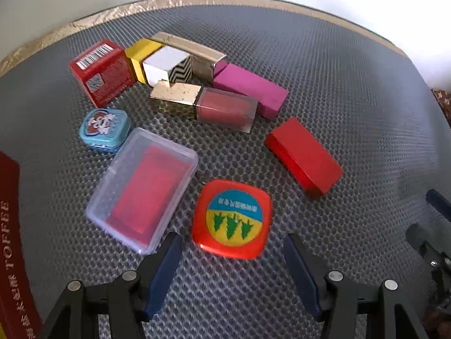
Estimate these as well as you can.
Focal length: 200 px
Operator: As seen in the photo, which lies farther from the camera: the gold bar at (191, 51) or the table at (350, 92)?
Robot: The table is further away.
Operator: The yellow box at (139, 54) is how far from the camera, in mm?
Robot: I'd estimate 150 millimeters.
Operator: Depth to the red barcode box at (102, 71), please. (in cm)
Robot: Somewhere near 13.2 centimeters.
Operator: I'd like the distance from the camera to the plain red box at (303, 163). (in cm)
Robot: Roughly 14.7 centimeters from the viewpoint.
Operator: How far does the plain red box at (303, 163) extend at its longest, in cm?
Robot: Best guess, 6.3 centimeters.
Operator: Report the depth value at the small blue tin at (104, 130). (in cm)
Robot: Roughly 13.3 centimeters.
